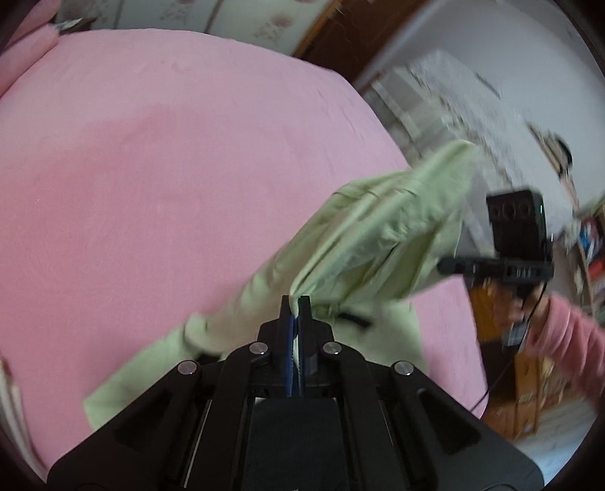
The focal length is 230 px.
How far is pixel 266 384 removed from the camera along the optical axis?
0.07m

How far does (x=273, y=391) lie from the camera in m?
0.07

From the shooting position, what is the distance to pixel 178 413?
5.1 cm

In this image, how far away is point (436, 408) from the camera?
0.06 metres
